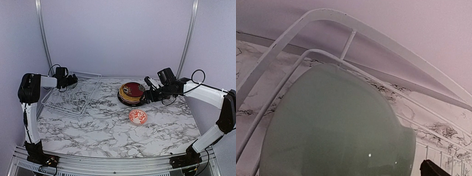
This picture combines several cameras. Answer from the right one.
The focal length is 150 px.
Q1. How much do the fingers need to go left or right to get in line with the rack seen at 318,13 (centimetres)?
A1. About 2.7 cm to the left.

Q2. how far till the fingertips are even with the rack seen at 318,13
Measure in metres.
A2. Around 0.047 m forward.

